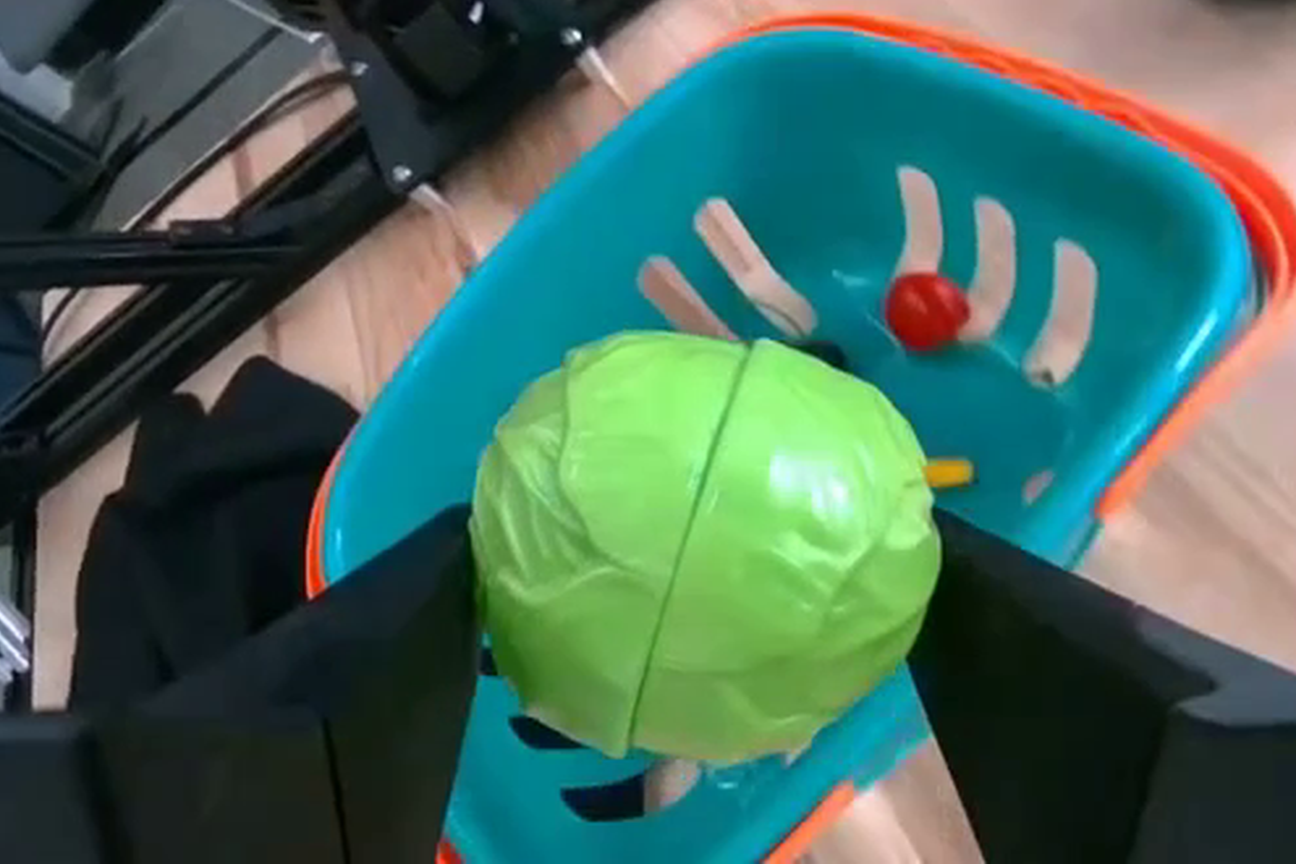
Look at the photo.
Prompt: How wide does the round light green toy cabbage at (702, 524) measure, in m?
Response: It's about 0.049 m across.

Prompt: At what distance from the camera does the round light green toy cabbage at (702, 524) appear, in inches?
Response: Maybe 3.1 in.

